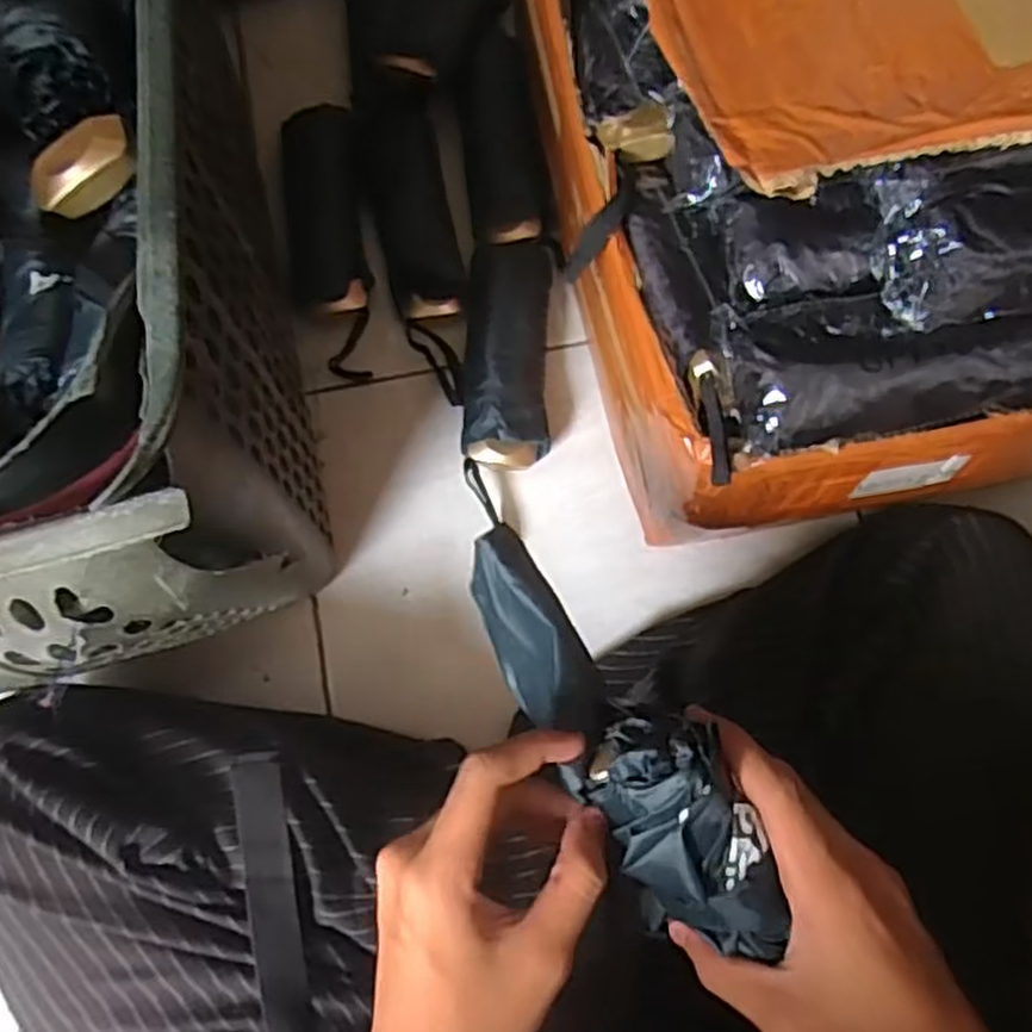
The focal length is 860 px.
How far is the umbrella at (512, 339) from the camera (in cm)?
63.2
